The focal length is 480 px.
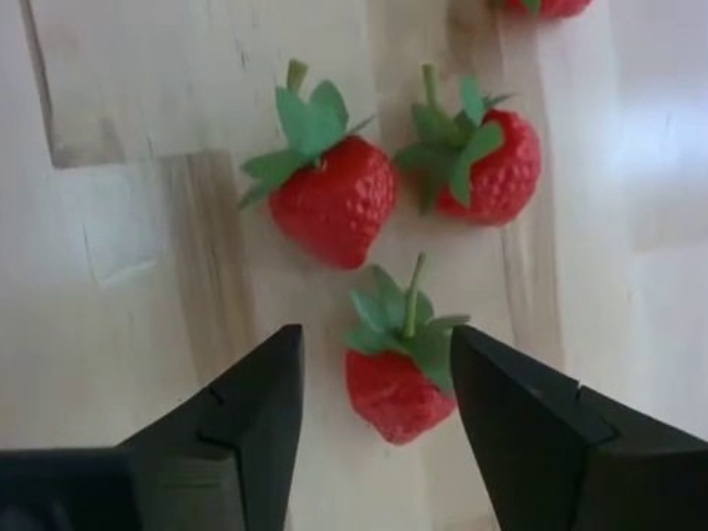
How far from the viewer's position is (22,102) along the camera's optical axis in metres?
0.115

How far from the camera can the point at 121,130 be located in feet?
0.397

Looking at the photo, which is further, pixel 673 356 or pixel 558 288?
pixel 673 356

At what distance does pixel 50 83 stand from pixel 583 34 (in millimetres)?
159

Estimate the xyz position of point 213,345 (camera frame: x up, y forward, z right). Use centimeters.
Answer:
(-2.3, 13.4, -4.0)

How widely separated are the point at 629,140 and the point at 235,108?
5.23 inches

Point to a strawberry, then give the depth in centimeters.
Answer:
(390, 375), 12.8 centimeters

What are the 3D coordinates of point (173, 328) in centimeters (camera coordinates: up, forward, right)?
(-1.7, 13.0, -4.9)

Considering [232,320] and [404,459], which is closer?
[232,320]

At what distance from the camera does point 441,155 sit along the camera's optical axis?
5.21 inches

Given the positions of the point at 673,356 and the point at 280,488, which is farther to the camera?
the point at 673,356

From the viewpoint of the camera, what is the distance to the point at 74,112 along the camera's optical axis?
0.118m

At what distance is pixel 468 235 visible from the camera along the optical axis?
0.152 metres

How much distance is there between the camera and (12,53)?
11.4cm

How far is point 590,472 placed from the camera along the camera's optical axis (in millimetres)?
61

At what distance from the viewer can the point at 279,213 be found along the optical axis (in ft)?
0.385

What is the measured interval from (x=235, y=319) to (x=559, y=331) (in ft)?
0.364

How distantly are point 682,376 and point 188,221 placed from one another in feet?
0.634
